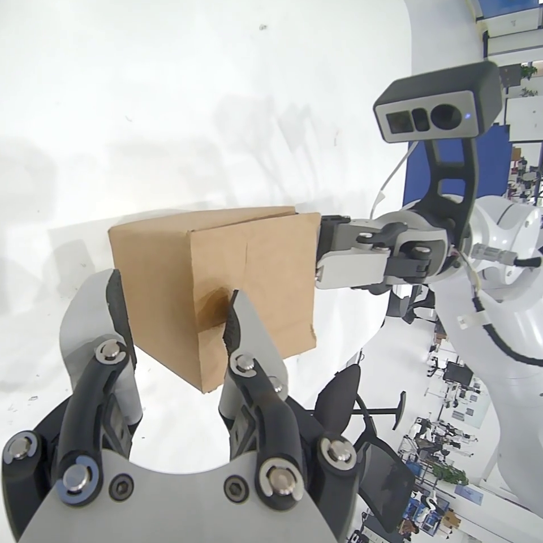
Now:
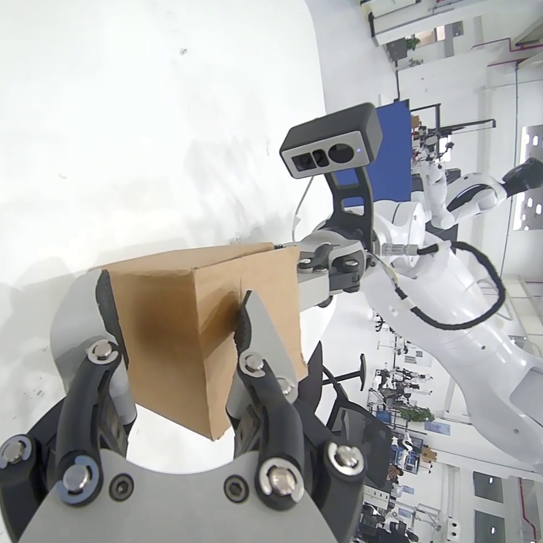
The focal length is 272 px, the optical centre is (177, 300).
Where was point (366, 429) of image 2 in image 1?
[391, 476]
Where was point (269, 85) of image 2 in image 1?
[351, 75]
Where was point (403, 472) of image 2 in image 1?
[418, 530]
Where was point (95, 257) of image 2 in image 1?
[144, 197]
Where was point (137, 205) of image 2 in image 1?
[192, 160]
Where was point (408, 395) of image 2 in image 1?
[446, 453]
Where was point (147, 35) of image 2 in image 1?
[231, 6]
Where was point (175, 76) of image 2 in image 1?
[251, 48]
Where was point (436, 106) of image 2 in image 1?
out of view
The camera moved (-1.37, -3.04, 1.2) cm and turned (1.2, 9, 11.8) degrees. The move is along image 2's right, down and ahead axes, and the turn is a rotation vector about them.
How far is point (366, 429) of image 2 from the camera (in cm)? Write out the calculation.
Match in image 1: (391, 476)
Lens distortion: too large to triangulate
Estimated depth ≈ 148.0 cm
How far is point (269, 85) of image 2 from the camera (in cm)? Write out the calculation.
Match in image 1: (351, 75)
Lens distortion: too large to triangulate
Estimated depth ≈ 32.2 cm
